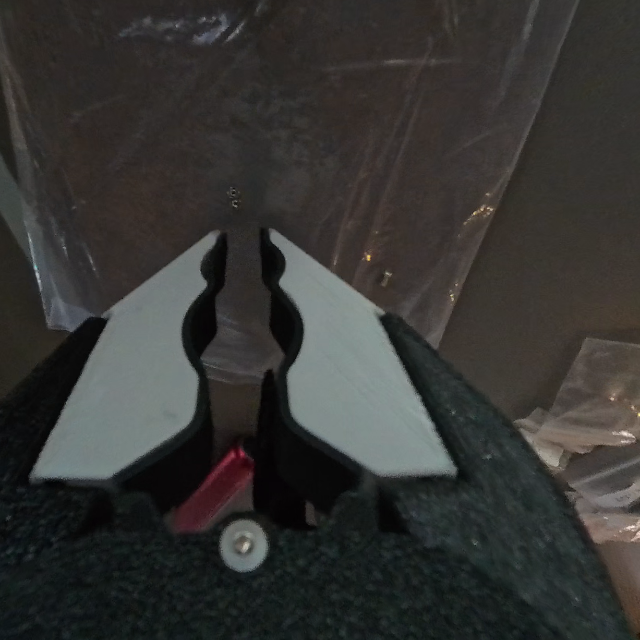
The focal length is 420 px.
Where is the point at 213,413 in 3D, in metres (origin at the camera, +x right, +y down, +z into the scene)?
(-0.056, 0.046, 0.211)

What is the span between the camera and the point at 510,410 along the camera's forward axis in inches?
8.85

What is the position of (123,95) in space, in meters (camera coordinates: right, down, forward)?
(-0.066, -0.076, 0.124)

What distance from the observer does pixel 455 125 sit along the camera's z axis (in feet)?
0.474

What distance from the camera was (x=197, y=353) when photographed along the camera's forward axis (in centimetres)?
10.0

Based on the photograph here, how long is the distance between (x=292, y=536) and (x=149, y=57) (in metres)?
0.138

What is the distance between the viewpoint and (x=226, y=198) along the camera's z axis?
0.149 metres

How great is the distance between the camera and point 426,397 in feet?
0.268

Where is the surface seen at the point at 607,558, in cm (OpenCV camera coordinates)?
(16.5, 13.8, 30.2)

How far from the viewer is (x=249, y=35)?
0.120 metres

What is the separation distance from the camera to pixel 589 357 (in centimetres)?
20.6

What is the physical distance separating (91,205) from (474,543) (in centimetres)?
15.2

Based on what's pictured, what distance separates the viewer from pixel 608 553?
0.298m

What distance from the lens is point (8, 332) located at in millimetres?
172
